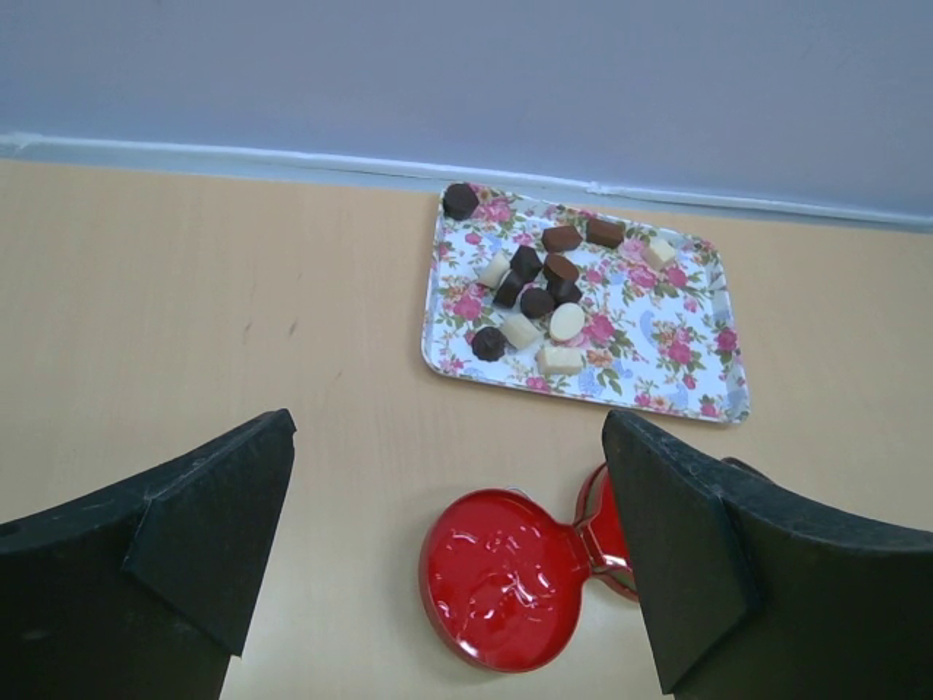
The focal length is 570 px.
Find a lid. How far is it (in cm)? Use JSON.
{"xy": [506, 569], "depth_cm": 37.0}
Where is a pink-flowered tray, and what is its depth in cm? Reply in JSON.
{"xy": [659, 339], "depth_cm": 52.7}
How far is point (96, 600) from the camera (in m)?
0.071
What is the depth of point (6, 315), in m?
0.399
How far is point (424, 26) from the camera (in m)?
0.453
